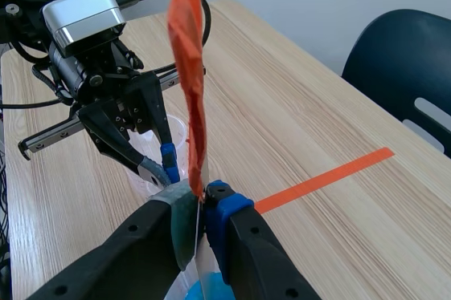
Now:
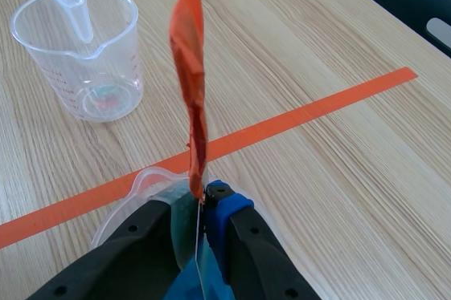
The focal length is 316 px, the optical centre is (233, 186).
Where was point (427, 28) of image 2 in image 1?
[415, 106]
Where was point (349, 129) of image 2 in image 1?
[337, 199]
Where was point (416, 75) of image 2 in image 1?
[393, 154]
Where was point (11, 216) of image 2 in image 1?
hidden
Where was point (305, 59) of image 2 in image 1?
[306, 145]
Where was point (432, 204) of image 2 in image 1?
[400, 256]
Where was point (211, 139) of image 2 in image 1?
hidden
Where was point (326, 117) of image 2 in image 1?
[321, 190]
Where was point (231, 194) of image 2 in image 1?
on the gripper
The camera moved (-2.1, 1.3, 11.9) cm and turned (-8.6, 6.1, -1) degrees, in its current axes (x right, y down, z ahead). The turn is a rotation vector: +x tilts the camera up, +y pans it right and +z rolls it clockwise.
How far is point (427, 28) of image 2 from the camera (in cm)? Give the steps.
Same point in image 1: (415, 106)
Lens distortion: small
Corrected for the turn = (415, 106) rotated by (8.6, -6.1, 1) degrees = (382, 62)
Parallax in x = 382 − 427 = -45 px
Pixels from centre = 382 − 233 = 149 px
Depth = (focal length × move right − pixels from centre × move ahead) ÷ parallax = (316 × (-2.1) − 149 × 11.9) ÷ (-45) = (-663.6 − 1773.1) ÷ (-45) = -2436.7 ÷ (-45) = 54.1 cm
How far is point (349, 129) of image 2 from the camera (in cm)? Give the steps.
Same point in image 1: (337, 199)
Lens distortion: small
Corrected for the turn = (337, 199) rotated by (8.6, -6.1, 1) degrees = (301, 153)
Parallax in x = 301 − 349 = -48 px
Pixels from centre = 301 − 233 = 68 px
Depth = (focal length × move right − pixels from centre × move ahead) ÷ parallax = (316 × (-2.1) − 68 × 11.9) ÷ (-48) = (-663.6 − 809.2) ÷ (-48) = -1472.8 ÷ (-48) = 30.7 cm
